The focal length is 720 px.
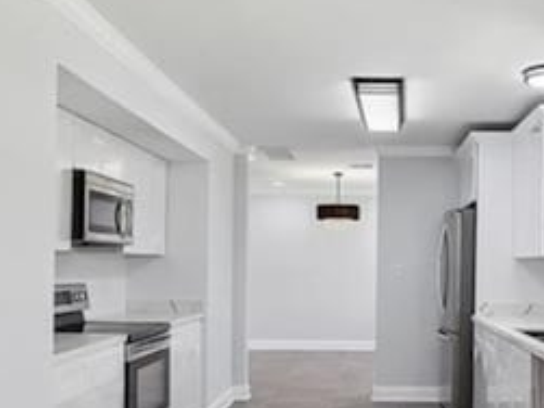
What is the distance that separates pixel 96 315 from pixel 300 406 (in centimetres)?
228

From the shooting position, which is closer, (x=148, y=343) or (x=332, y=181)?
(x=148, y=343)

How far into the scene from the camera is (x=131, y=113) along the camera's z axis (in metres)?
4.24

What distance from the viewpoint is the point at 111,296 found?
575 cm

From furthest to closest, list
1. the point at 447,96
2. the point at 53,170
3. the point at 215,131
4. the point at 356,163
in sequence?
the point at 356,163, the point at 215,131, the point at 447,96, the point at 53,170

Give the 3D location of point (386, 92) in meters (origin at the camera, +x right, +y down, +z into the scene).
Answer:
(0.73, -0.70, 4.54)

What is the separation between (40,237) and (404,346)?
459cm

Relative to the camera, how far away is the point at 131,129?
475cm

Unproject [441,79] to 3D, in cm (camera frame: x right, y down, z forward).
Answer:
(104, -75, 434)

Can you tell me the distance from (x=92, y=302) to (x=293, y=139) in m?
2.37

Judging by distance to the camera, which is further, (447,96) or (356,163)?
(356,163)

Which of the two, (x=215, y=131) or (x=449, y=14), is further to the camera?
(x=215, y=131)

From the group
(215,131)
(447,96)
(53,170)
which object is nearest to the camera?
(53,170)

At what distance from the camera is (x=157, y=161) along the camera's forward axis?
235 inches

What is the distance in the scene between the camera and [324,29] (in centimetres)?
351

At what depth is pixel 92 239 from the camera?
4364 millimetres

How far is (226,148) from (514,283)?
2.91 metres

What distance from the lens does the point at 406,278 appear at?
6.86 metres

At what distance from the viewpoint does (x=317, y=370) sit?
29.5 ft

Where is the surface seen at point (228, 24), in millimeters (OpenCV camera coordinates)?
(-186, -833, 3526)

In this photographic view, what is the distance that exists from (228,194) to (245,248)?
602 millimetres

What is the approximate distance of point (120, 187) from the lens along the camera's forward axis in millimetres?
4889

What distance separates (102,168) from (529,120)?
9.47 ft
